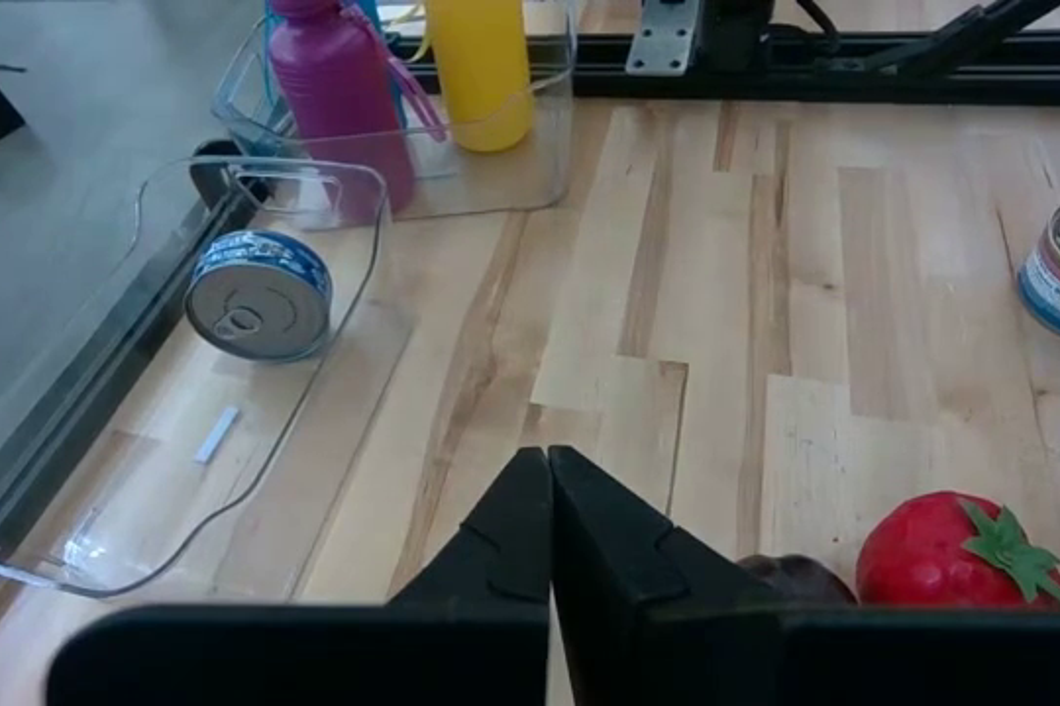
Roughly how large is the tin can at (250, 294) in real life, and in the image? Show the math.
Real span ≈ 8.2 cm
Opposite edges: (190, 290), (331, 300)
Span in the image = √((331 − 190)² + (300 − 290)²) = 141 px
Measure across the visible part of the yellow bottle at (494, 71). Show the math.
Real span ≈ 6.7 cm
Opposite edges: (441, 77), (529, 68)
Span in the image = √((529 − 441)² + (77 − 68)²) = 88 px
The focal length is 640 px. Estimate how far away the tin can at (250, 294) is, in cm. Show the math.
Depth = focal length × real span / span in the image = 640 × 8.2 / 141 = 37.2 cm
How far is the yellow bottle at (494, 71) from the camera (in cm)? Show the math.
Depth = focal length × real span / span in the image = 640 × 6.7 / 88 = 48.7 cm
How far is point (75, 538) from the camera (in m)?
0.37
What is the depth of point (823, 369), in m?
0.36
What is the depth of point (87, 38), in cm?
297.8
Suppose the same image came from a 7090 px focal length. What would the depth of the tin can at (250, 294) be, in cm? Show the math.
Depth = focal length × real span / span in the image = 7090 × 8.2 / 141 = 412.3 cm
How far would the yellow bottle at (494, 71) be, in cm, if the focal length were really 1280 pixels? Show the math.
Depth = focal length × real span / span in the image = 1280 × 6.7 / 88 = 97.5 cm
